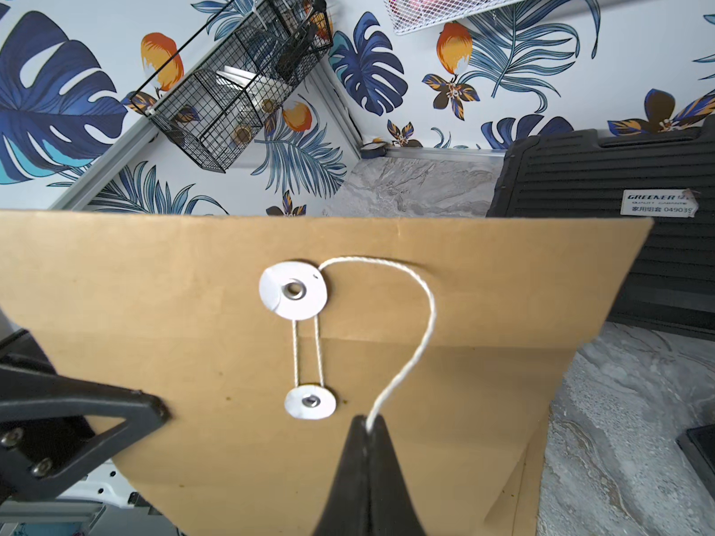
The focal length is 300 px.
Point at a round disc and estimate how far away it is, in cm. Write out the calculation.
Location: (310, 400)
Edge pixels: (284, 402), (336, 402)
Size in the image = 336 - 284 = 52 px
Real size ≈ 2.4 cm
Distance from the camera = focal length · real size / size in the image = 300 · 2.4 / 52 = 13.8 cm
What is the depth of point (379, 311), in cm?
10.6
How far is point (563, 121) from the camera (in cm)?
54.5
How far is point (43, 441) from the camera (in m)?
0.152
